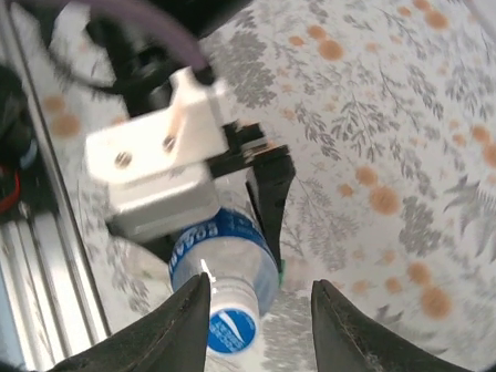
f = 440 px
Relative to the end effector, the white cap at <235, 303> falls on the left.
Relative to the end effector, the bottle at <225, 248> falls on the left.
